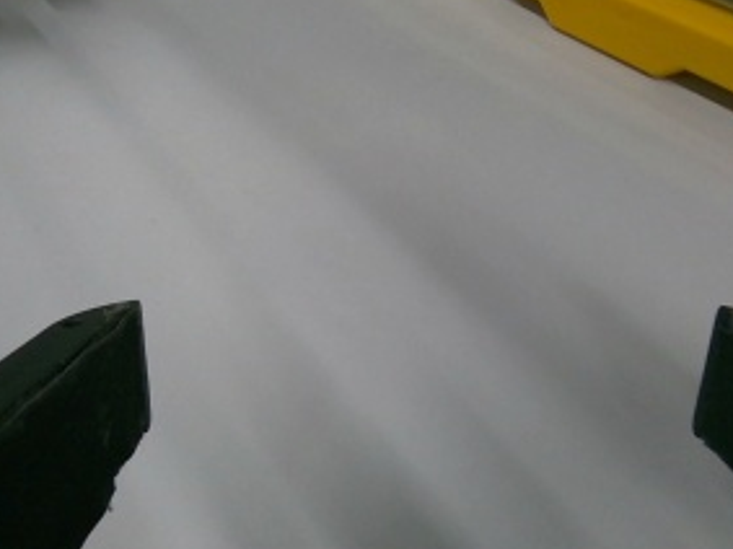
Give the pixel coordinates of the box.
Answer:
(710, 45)

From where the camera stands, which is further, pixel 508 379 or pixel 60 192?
pixel 60 192

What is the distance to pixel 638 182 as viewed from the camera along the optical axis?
18.0cm

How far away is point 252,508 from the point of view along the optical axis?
13.7 centimetres

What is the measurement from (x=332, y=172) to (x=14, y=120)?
14.5cm

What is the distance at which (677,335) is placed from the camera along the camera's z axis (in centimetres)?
15.0

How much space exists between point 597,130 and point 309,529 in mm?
158

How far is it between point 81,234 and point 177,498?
10.3 centimetres

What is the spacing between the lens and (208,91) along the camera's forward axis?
23.1 cm

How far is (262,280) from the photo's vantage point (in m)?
0.175

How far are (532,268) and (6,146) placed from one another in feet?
0.690

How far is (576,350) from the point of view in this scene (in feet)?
0.495

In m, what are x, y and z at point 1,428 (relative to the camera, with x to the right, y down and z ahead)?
(-0.037, 0.016, 0.056)

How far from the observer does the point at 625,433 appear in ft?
0.450

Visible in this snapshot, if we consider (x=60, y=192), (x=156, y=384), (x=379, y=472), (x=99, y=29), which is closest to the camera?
(x=379, y=472)

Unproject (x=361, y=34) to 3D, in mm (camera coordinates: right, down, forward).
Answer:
(-2, -102, 240)

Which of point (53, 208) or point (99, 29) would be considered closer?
point (53, 208)

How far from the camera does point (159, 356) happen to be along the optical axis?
164 mm
